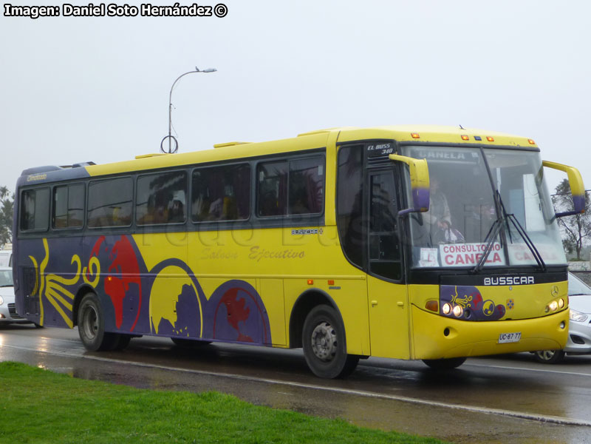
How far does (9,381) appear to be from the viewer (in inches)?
456

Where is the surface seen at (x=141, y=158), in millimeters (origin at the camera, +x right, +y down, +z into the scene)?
(-2865, -1175, 16609)

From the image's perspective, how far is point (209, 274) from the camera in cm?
1462

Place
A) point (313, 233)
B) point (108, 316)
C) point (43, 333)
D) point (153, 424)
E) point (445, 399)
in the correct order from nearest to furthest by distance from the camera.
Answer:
1. point (153, 424)
2. point (445, 399)
3. point (313, 233)
4. point (108, 316)
5. point (43, 333)

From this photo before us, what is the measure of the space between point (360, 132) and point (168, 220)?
187 inches

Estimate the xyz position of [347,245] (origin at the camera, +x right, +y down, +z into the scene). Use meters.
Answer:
(0.70, 0.31, 12.08)

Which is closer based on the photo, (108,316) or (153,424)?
(153,424)

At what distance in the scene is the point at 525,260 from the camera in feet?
37.6

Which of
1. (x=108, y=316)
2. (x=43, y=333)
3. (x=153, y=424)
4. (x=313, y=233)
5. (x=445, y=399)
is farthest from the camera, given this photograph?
(x=43, y=333)

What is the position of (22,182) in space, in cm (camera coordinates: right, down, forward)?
(-600, -87, 1964)

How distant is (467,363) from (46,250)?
907 cm

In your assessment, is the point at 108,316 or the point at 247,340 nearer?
the point at 247,340

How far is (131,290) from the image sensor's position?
16.4 metres

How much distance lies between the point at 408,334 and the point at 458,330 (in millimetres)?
626

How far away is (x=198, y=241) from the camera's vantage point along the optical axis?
14.8 m

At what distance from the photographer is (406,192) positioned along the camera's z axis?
1130 cm

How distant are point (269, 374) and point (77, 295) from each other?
6091mm

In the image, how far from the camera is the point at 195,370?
14.0 meters

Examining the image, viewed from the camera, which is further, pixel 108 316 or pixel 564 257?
pixel 108 316

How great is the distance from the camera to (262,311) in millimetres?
13500

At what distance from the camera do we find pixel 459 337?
10.9m

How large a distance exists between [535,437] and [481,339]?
308cm

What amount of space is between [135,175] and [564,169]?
7.87 m
